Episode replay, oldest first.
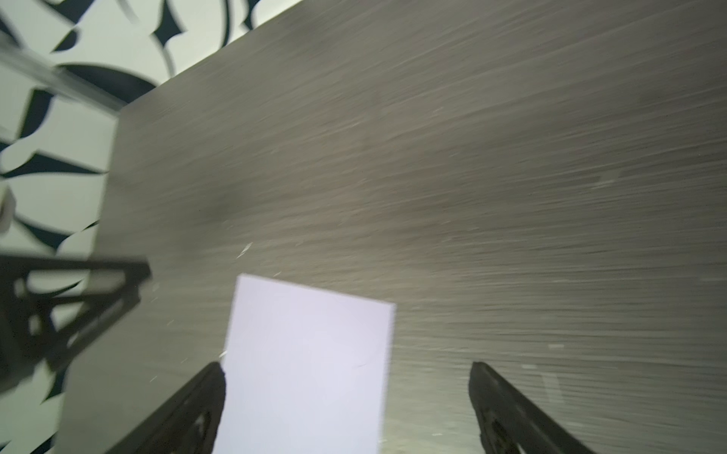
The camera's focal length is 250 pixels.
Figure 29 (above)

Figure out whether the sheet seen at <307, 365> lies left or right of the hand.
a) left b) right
a
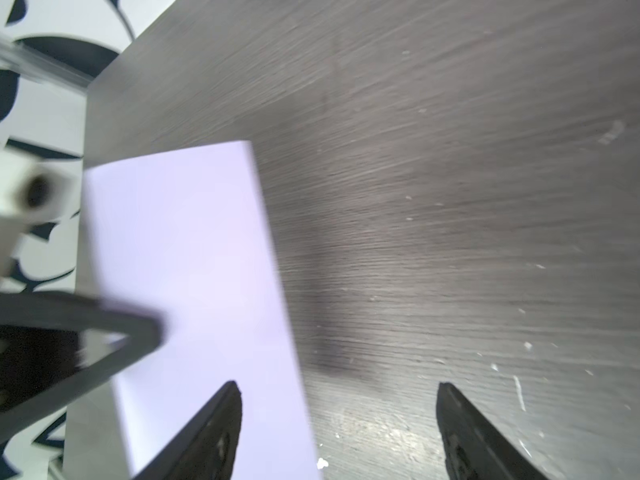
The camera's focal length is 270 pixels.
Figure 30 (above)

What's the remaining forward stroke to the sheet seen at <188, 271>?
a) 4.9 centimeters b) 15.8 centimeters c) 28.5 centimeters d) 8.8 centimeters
d
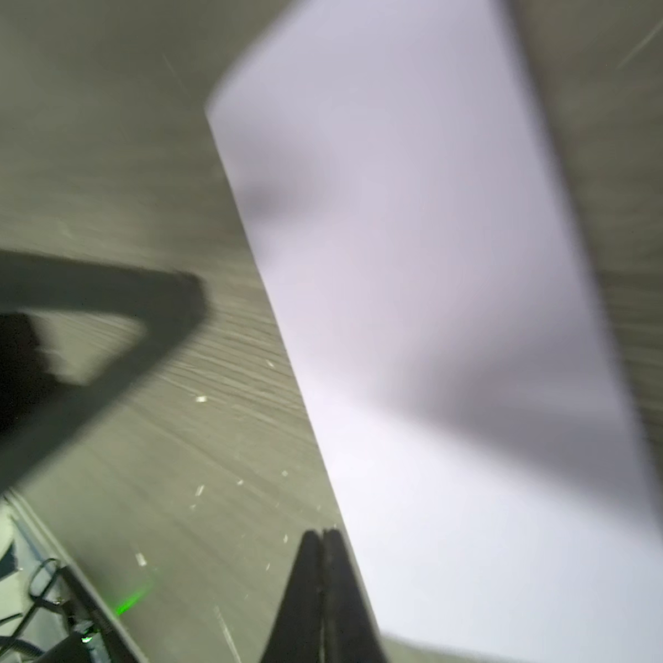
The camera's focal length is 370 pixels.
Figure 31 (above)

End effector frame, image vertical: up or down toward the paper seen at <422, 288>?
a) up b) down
a
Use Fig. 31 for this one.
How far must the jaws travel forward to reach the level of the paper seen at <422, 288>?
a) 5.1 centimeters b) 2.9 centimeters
a
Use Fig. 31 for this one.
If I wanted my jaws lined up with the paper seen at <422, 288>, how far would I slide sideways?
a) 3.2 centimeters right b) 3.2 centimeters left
a
